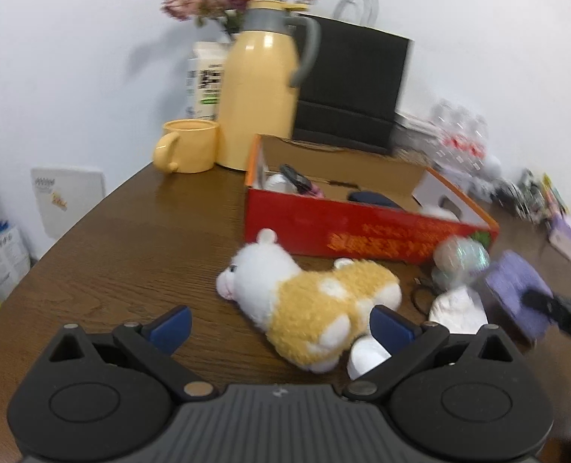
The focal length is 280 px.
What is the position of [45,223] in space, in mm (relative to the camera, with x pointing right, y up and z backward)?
(-1048, 43, -892)

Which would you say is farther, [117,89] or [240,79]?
[117,89]

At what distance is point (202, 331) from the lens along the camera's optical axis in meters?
0.198

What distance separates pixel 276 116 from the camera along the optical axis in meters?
0.445

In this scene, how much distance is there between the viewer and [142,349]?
0.241ft

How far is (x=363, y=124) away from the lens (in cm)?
56.4

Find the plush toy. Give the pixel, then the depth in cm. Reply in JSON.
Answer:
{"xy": [309, 299], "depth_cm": 16.6}

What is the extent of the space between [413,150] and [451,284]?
1.349ft

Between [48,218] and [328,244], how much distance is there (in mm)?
1202

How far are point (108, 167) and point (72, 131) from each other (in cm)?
20.2

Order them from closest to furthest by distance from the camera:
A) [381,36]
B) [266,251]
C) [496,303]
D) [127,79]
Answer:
[266,251] < [496,303] < [381,36] < [127,79]

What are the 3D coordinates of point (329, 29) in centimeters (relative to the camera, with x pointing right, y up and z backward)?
(9.4, 42.7, -47.2)

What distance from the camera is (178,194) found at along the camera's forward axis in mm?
380

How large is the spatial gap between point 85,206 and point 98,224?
2.461 ft

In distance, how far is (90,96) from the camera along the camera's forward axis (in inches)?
25.26

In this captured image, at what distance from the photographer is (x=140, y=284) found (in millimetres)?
225

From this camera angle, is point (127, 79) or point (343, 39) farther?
point (127, 79)

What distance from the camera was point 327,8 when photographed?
0.517m
